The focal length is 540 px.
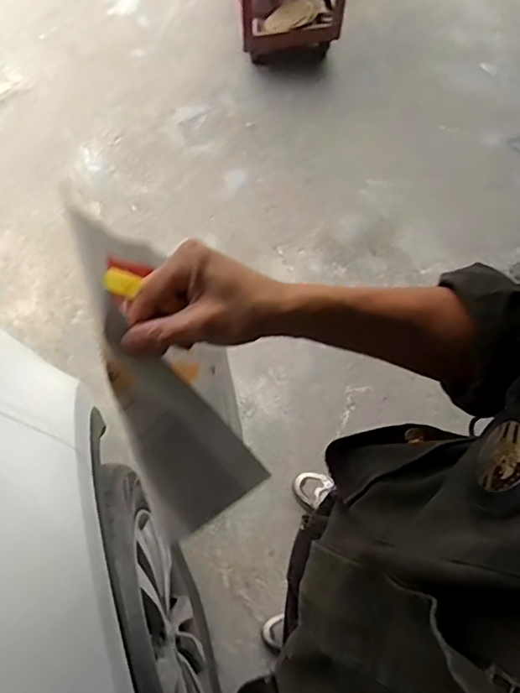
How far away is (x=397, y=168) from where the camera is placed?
5.650ft

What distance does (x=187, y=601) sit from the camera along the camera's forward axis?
127.5 cm

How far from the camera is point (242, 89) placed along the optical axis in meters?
1.746

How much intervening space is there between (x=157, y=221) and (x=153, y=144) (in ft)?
0.803

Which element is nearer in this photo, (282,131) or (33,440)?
(33,440)

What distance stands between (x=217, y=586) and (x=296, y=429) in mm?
457

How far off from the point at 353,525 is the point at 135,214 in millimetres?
1525

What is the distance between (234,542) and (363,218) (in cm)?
106.4

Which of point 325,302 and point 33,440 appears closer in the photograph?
point 325,302

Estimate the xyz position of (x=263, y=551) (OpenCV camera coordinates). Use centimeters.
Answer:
(1.0, 54.2, 141.9)

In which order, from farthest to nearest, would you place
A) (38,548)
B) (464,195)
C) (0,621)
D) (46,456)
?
(464,195), (46,456), (38,548), (0,621)

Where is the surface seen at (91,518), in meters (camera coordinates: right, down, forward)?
(-0.212, 0.217, 0.676)

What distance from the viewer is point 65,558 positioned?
0.595 m

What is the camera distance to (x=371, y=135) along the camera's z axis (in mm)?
1728

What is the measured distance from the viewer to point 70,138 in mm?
1759

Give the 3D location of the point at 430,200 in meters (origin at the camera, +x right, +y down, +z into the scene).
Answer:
(0.549, -0.468, 1.727)

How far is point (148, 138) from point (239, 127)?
0.975 feet

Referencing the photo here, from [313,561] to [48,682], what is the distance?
33.5cm

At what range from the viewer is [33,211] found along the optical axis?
164.4cm

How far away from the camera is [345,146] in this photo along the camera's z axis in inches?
68.17

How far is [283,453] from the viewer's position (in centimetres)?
148.7

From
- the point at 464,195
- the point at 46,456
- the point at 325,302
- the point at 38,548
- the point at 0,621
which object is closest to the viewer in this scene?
the point at 325,302

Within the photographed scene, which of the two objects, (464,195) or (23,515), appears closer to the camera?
(23,515)
